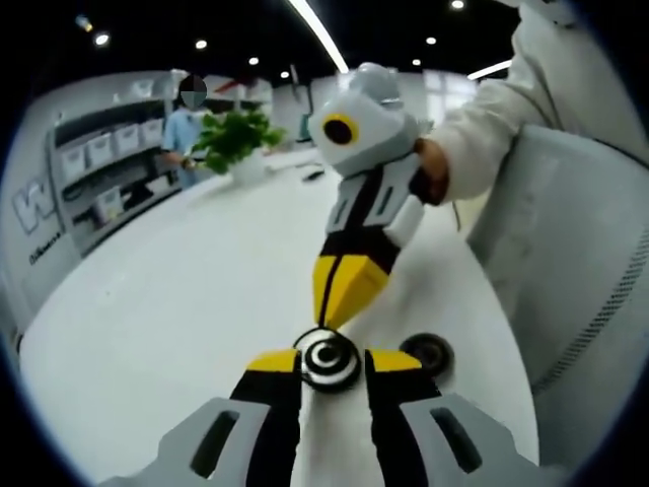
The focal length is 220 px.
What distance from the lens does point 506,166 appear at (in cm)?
20.0

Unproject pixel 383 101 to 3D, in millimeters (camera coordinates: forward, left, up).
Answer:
(129, -40, 110)

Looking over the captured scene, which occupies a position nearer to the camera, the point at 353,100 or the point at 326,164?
the point at 353,100

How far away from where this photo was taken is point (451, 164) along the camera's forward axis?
0.173 m

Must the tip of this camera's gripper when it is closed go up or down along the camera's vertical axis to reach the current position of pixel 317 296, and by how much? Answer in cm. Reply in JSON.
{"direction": "up", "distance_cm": 2.8}

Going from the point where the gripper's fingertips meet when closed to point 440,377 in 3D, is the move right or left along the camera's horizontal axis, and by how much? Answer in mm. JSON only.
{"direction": "right", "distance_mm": 67}

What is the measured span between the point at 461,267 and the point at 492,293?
0.052 m

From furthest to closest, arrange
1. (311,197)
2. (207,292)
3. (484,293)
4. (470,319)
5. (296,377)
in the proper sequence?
1. (311,197)
2. (207,292)
3. (484,293)
4. (470,319)
5. (296,377)

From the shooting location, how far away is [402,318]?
17.3 centimetres

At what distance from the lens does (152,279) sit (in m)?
0.261

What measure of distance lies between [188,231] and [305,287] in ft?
1.188

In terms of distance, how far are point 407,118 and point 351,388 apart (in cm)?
19.9

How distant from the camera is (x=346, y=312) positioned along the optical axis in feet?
0.410

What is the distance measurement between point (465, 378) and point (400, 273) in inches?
5.25

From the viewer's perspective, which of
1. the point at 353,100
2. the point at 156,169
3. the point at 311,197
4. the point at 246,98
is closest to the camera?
the point at 353,100

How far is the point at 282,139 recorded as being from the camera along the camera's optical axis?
2.351 feet

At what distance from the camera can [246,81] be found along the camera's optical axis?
296.8cm

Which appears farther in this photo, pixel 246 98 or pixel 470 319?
pixel 246 98

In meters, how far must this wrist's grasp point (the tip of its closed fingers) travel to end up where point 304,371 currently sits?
0.028

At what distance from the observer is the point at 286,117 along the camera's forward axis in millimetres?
3840

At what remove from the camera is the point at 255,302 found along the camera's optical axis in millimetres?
208

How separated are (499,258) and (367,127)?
0.230m

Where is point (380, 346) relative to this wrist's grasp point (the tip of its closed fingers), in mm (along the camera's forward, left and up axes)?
(37, -36, -17)

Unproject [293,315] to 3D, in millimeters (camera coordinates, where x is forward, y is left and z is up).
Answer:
(191, 33, -61)

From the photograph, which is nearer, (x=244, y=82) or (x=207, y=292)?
(x=207, y=292)

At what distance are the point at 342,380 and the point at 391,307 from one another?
8.9 cm

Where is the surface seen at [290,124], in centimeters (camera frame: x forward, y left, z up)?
(389.2, 80.7, 260.4)
